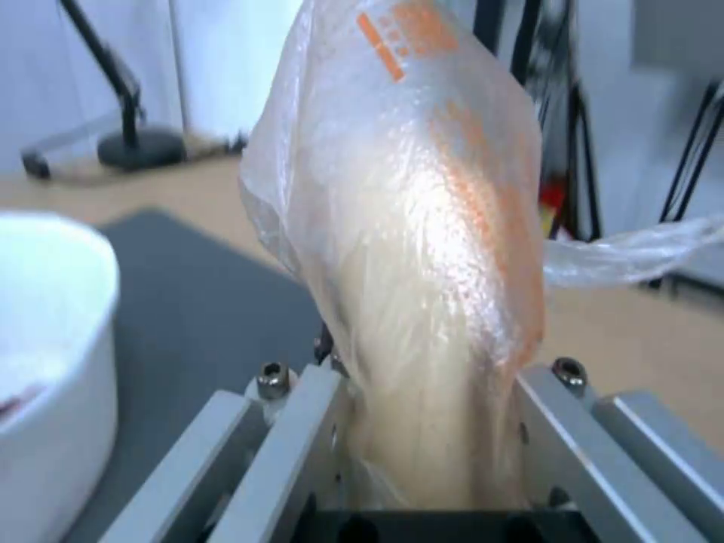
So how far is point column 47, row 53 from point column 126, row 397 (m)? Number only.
0.925
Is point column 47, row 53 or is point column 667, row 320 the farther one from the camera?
point column 47, row 53
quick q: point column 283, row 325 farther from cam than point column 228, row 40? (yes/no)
No
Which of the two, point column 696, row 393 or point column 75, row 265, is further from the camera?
point column 696, row 393
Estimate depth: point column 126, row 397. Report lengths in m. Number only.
0.291
